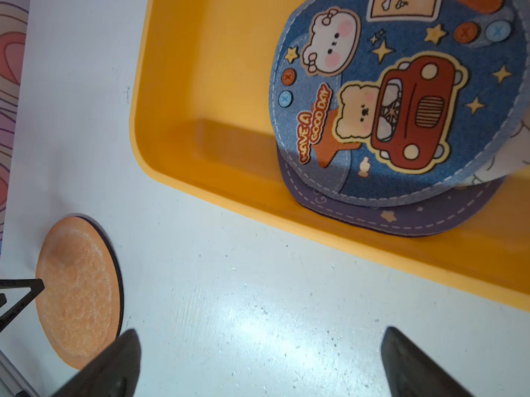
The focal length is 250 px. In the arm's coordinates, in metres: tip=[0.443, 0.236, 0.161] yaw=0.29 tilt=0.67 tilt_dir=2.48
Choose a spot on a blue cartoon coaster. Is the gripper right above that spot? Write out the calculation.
Blue cartoon coaster: at (394, 91)
Going straight down, the gripper lands at: (334, 270)
Error right in the image ≈ 0.049 m
Error up in the image ≈ 0.130 m
Image right, in the arm's axes = (cos(yaw), sin(yaw)) = (cos(0.29), sin(0.29)) = (0.958, 0.286)
Image up, in the arm's axes = (-sin(yaw), cos(yaw)) = (-0.286, 0.958)
Move = error right · image right + error up · image up = 0.049 · (0.958, 0.286) + 0.130 · (-0.286, 0.958) = (0.010, 0.139) m
Goal = tip + move = (0.443, 0.236) + (0.010, 0.139) = (0.453, 0.375) m
Length of the move = √(0.010² + 0.139²) = 0.139 m
Lined up (within 0.02 m)? 0.139 ≥ 0.02, so no
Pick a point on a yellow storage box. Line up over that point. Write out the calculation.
Yellow storage box: at (195, 138)
Going straight down, the gripper lands at: (334, 270)
Error right in the image ≈ -0.148 m
Error up in the image ≈ 0.126 m
Image right, in the arm's axes = (cos(yaw), sin(yaw)) = (cos(0.29), sin(0.29)) = (0.958, 0.286)
Image up, in the arm's axes = (-sin(yaw), cos(yaw)) = (-0.286, 0.958)
Move = error right · image right + error up · image up = -0.148 · (0.958, 0.286) + 0.126 · (-0.286, 0.958) = (-0.178, 0.078) m
Goal = tip + move = (0.443, 0.236) + (-0.178, 0.078) = (0.265, 0.314) m
Length of the move = √((-0.178)² + 0.078²) = 0.194 m
Lined up to begin with (within 0.02 m)? 0.194 ≥ 0.02, so no
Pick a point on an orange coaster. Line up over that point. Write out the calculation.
Orange coaster: at (79, 290)
Going straight down, the gripper lands at: (334, 270)
Error right in the image ≈ -0.374 m
Error up in the image ≈ -0.061 m
Image right, in the arm's axes = (cos(yaw), sin(yaw)) = (cos(0.29), sin(0.29)) = (0.958, 0.286)
Image up, in the arm's axes = (-sin(yaw), cos(yaw)) = (-0.286, 0.958)
Move = error right · image right + error up · image up = -0.374 · (0.958, 0.286) + (-0.061) · (-0.286, 0.958) = (-0.341, -0.165) m
Goal = tip + move = (0.443, 0.236) + (-0.341, -0.165) = (0.102, 0.071) m
Length of the move = √((-0.341)² + (-0.165)²) = 0.379 m
Lined up to begin with (within 0.02 m)? 0.379 ≥ 0.02, so no
